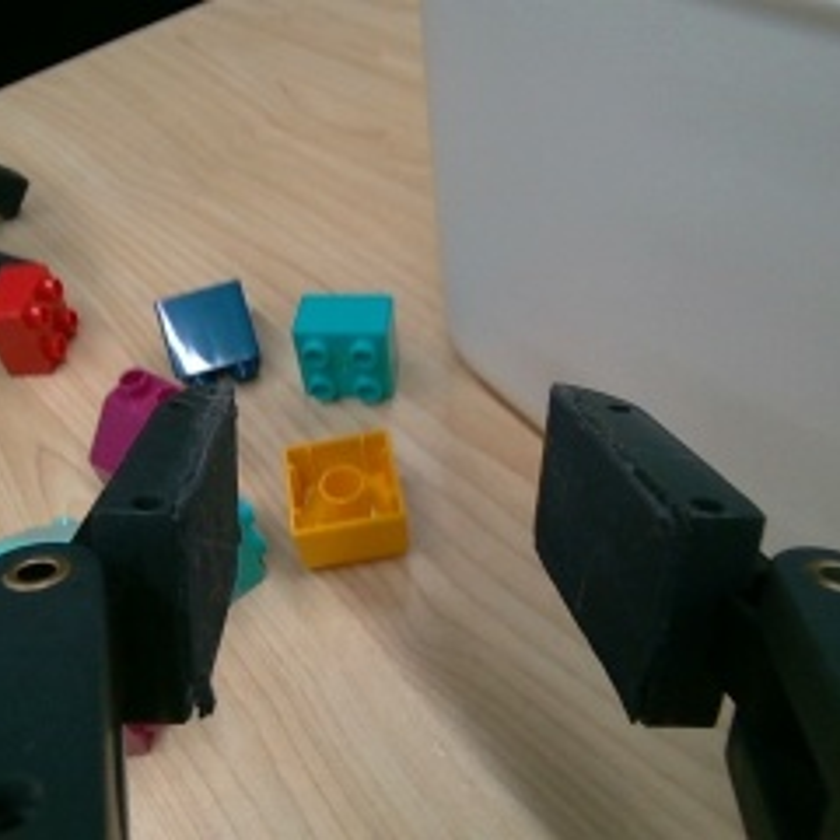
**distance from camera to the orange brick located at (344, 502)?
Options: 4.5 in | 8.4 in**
8.4 in

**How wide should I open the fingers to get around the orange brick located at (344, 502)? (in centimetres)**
3.2 cm

